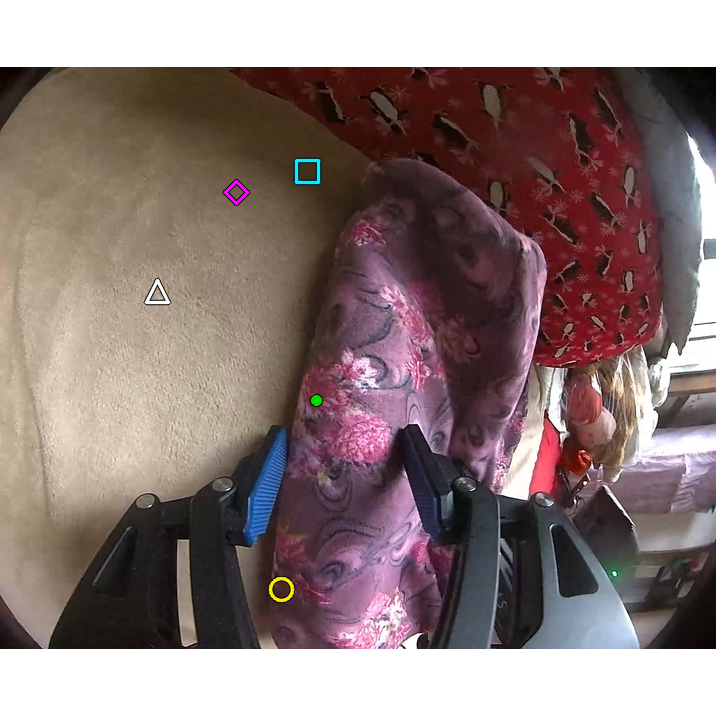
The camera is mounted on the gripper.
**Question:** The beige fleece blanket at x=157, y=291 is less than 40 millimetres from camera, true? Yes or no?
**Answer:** No.

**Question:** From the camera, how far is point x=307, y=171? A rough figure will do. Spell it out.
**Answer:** One hundred forty-eight millimetres.

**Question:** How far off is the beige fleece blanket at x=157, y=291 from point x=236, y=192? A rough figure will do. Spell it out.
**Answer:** Sixty-eight millimetres.

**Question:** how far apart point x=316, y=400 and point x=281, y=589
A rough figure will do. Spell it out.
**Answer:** One hundred two millimetres.

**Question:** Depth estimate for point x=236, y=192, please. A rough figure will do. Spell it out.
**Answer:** One hundred twenty millimetres.

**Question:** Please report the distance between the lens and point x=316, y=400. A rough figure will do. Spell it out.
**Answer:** One hundred eighteen millimetres.

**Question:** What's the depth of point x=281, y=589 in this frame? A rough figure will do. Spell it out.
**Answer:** One hundred one millimetres.

